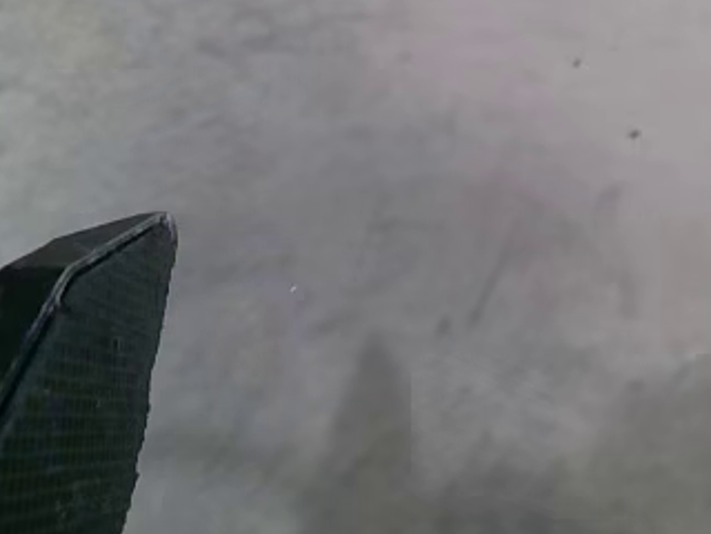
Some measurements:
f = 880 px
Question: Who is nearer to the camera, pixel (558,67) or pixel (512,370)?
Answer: pixel (512,370)

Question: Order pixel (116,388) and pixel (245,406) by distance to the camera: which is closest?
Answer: pixel (116,388)

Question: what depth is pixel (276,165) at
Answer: 212 mm

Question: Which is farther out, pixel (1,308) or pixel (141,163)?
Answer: pixel (141,163)

